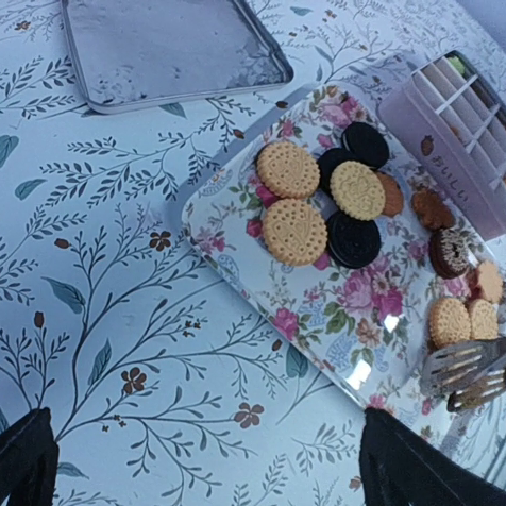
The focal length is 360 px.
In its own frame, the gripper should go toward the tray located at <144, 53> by 5.4 centimeters to the left and 12.0 centimeters up.
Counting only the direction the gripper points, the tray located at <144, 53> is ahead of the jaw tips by 25.7 centimeters.
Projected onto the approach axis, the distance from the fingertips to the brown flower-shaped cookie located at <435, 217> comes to 20.4 centimeters.
